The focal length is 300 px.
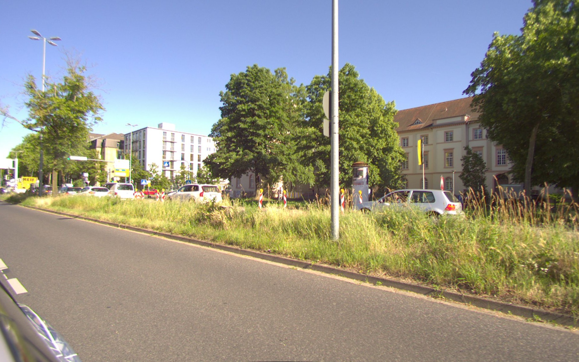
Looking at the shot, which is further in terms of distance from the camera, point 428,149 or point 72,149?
point 428,149

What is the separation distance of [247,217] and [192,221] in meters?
2.02

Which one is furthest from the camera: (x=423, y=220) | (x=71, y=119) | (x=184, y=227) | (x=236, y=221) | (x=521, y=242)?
(x=71, y=119)

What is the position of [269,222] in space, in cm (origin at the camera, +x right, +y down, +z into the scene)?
(-38, 100, 729)

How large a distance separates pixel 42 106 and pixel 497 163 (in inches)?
2207

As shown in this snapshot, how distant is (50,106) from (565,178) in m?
36.5

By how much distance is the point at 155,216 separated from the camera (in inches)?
411

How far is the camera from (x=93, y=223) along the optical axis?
1261 cm

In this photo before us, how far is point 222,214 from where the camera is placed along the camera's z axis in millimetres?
8015

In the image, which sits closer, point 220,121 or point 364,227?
point 364,227

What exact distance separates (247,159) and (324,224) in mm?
28320

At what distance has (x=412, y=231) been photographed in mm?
5855

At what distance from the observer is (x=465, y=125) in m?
48.9

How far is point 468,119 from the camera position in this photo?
48.6 m

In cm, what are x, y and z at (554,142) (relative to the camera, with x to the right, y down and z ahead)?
(1605, -219, 1794)

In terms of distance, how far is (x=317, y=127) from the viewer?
2900 cm

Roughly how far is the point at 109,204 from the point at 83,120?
12366 millimetres

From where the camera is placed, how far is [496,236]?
15.2 feet

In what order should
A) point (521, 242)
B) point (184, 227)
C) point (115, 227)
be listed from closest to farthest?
point (521, 242) → point (184, 227) → point (115, 227)

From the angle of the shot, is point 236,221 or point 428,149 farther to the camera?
point 428,149

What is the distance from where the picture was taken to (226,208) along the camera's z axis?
8652mm

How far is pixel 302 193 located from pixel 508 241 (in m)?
51.2

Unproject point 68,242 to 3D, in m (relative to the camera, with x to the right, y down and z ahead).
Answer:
(-5.99, 1.66, 8.31)
